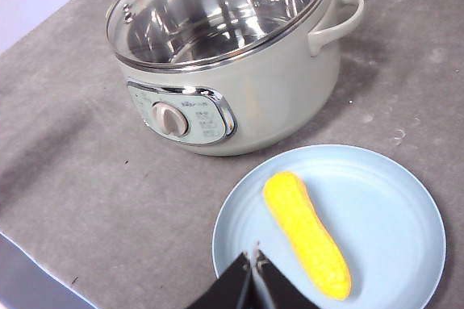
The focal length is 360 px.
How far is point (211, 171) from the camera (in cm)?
42.6
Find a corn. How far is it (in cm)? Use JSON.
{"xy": [306, 234], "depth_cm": 32.2}
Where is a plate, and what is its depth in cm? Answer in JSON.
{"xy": [399, 215], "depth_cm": 33.7}
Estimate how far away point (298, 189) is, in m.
0.347
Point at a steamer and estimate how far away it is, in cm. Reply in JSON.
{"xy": [253, 86], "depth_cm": 33.0}
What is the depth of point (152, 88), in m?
0.336
